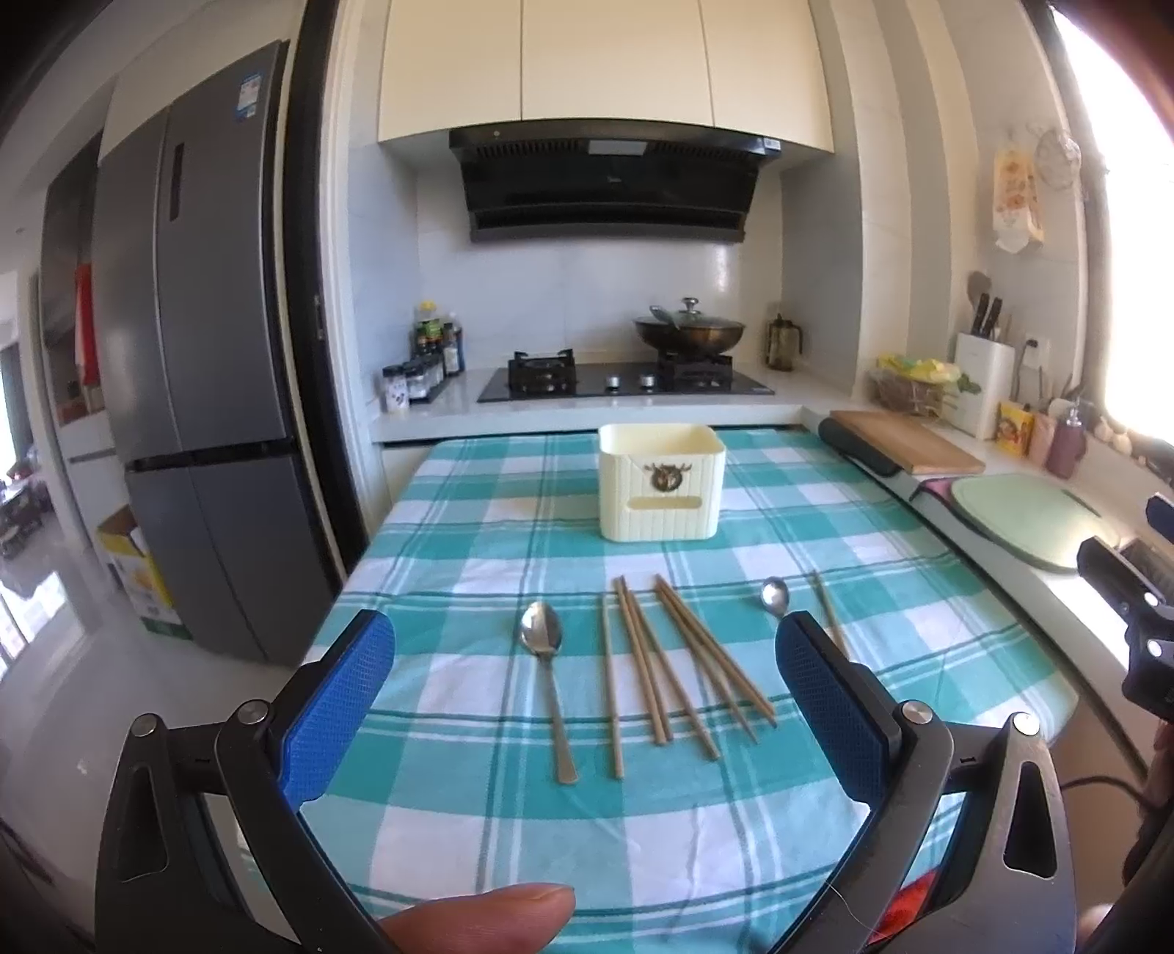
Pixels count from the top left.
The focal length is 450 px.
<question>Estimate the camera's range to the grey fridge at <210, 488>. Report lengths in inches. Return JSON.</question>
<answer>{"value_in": 37}</answer>
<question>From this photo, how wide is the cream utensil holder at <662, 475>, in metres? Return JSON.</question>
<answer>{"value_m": 0.16}</answer>
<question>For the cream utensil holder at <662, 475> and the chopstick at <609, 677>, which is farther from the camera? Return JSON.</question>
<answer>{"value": "cream utensil holder"}</answer>
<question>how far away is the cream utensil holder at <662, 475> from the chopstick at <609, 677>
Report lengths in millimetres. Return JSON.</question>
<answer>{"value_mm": 266}</answer>
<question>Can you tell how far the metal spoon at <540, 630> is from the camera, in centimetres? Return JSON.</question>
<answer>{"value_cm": 43}</answer>
